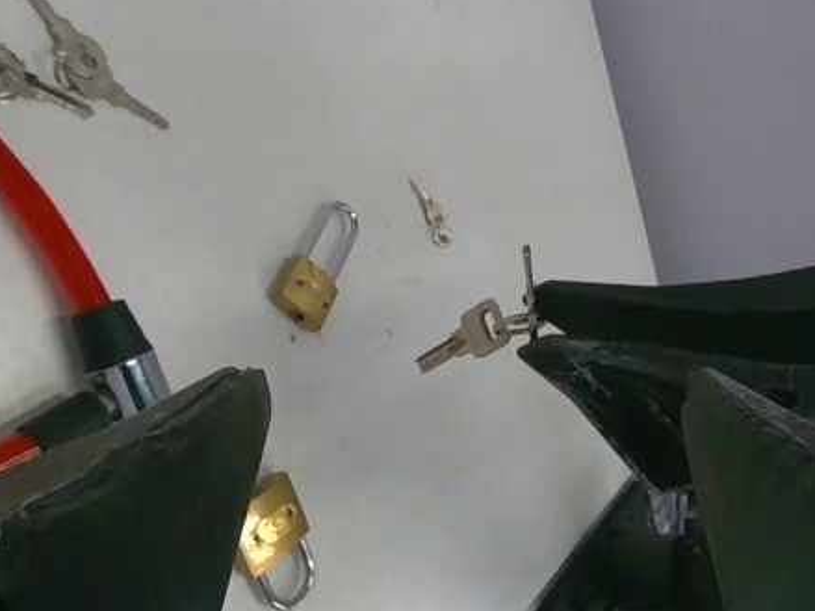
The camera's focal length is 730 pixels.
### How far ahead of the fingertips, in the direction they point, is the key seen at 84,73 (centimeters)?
16.6 cm.

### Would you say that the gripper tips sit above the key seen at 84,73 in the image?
No.

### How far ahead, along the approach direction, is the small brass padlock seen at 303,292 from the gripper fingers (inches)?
5.7 in.

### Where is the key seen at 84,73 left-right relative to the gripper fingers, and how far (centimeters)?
Left 15.5 cm.

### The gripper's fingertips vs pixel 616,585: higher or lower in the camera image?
Higher.

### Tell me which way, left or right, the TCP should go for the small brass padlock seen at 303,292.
Left.

